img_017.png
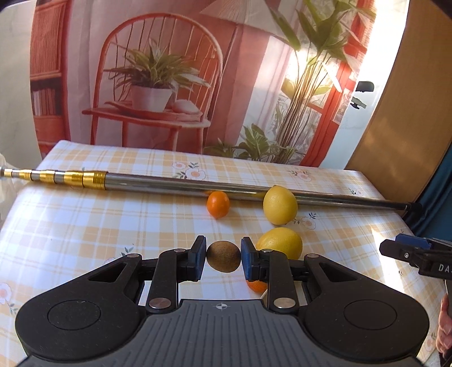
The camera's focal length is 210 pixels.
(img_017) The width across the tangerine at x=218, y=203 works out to 35 mm.
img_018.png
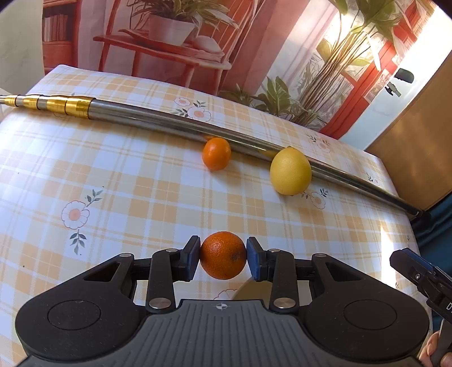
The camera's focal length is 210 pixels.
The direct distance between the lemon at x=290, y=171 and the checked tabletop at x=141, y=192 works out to 174 mm.
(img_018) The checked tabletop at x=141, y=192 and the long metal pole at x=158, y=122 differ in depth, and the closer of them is the checked tabletop.
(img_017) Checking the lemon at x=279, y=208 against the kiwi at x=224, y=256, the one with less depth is the kiwi.
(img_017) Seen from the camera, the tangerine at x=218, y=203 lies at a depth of 306 mm.
